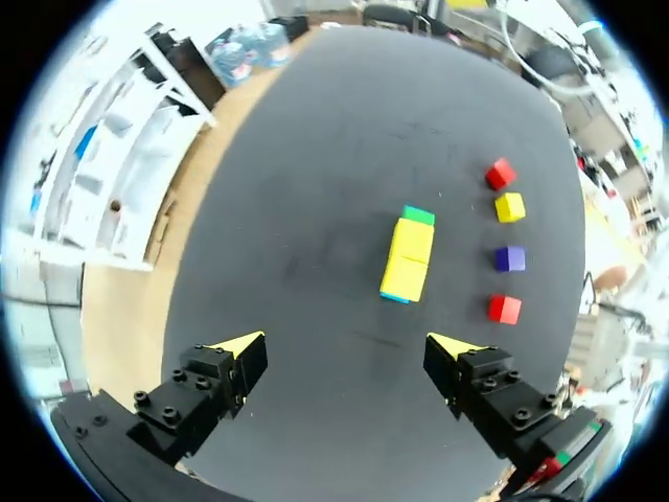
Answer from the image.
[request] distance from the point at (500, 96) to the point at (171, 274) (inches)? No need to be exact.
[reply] 63 inches.
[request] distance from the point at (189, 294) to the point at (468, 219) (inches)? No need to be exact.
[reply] 16 inches.
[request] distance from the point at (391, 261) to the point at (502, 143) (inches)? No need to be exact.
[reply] 13 inches.
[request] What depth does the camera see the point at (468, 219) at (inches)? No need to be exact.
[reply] 10 inches.
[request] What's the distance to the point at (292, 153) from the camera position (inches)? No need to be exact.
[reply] 11 inches.
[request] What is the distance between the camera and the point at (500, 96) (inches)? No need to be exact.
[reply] 11 inches.
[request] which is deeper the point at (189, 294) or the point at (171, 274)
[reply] The point at (171, 274).
